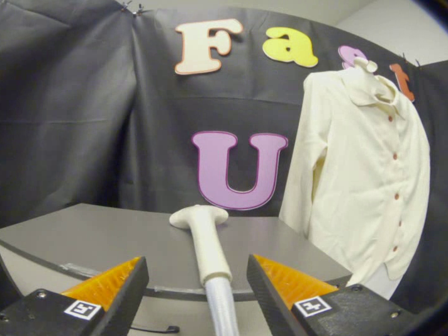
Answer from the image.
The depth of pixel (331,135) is 13.6 inches.
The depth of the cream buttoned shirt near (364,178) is 13.4 inches.
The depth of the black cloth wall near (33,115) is 13.1 inches.
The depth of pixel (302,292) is 3.4 inches.
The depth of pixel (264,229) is 14.8 inches.
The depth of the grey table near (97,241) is 9.8 inches.
